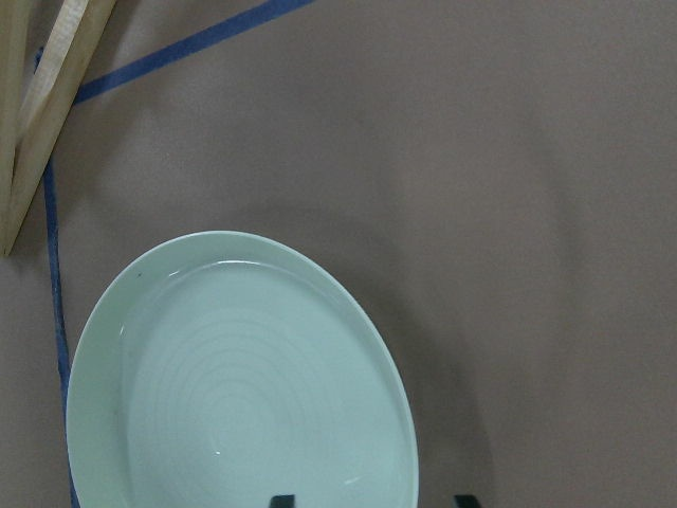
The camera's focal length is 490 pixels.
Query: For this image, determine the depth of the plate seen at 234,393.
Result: 23.5cm
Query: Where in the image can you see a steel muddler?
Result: Steel muddler not visible
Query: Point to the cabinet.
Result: Not in view
